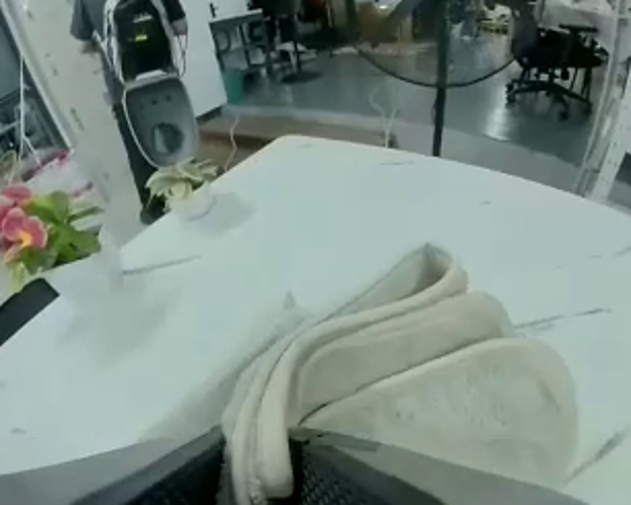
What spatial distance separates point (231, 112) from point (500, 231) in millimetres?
2823

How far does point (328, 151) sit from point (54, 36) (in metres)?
2.394

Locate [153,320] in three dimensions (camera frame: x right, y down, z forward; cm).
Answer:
(-15.6, 6.6, 27.2)

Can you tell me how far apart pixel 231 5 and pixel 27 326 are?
145.05 inches

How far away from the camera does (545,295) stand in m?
0.261

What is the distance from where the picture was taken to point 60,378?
221mm

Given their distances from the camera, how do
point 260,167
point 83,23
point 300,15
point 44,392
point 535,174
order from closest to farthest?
point 44,392, point 260,167, point 83,23, point 535,174, point 300,15

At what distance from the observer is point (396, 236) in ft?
1.110

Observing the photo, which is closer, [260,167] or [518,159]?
[260,167]

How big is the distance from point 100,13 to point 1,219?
4.892 feet

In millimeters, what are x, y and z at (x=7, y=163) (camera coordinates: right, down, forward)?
(-2509, -816, 1809)

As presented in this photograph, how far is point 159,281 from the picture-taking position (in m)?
0.313

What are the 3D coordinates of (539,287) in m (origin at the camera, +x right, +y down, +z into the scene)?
(0.211, 0.029, 0.268)

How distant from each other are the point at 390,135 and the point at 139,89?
56.28 inches

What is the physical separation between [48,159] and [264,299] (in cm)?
283.3

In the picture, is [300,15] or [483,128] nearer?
[483,128]

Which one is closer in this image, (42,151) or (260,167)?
(260,167)

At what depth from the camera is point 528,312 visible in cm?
25.0

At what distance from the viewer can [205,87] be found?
2510 millimetres

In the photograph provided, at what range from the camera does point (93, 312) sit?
0.284m

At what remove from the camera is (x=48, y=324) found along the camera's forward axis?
273mm

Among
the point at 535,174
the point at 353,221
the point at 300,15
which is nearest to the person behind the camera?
the point at 353,221

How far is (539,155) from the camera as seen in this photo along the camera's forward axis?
1.451 meters
